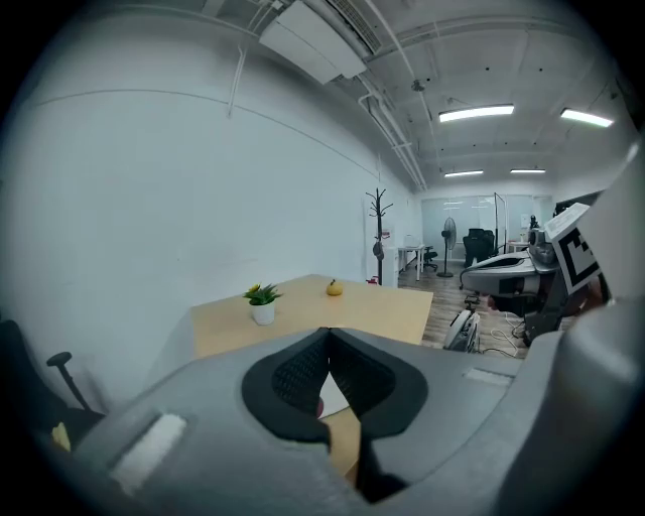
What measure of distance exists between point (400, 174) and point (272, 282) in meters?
4.08

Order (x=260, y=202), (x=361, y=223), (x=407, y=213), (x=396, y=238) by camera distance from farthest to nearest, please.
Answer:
(x=407, y=213) → (x=396, y=238) → (x=361, y=223) → (x=260, y=202)

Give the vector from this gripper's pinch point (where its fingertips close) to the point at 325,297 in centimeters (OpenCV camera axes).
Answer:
(-0.5, 19.9, 74.6)

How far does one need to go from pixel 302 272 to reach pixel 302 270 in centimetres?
1.9

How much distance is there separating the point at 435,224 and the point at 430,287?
2595mm

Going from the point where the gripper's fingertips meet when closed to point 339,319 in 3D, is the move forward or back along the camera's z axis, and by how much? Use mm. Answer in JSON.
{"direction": "forward", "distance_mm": 501}

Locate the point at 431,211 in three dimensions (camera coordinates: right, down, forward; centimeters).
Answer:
(342.0, -137.5, 416.5)

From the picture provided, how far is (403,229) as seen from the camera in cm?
356.5

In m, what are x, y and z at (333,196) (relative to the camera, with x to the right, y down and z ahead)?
(0.096, -0.646, 1.621)

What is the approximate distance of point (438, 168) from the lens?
3.82 meters

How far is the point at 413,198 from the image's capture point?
14.807 ft

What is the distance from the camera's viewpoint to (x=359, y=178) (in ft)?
6.68

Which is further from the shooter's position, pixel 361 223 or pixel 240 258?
pixel 361 223

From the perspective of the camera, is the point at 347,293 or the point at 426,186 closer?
the point at 347,293

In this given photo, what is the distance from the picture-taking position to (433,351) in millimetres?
60

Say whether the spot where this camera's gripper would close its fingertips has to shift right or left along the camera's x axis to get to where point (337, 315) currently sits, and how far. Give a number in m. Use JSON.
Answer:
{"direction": "right", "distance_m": 0.048}

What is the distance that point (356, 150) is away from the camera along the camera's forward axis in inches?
77.21

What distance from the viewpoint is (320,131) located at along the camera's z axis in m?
1.42

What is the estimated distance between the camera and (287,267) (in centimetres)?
124.2

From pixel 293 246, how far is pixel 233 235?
1.644 ft

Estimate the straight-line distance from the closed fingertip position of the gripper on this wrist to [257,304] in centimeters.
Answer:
56.1

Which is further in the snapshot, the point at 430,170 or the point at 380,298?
the point at 430,170

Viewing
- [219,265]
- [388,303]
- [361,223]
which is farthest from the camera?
[361,223]

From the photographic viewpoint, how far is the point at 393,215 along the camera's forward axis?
3013mm

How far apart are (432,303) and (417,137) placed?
3.91 metres

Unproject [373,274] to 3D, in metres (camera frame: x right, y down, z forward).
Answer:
(0.823, 0.345, 2.475)

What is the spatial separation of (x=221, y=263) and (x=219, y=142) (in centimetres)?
81.1
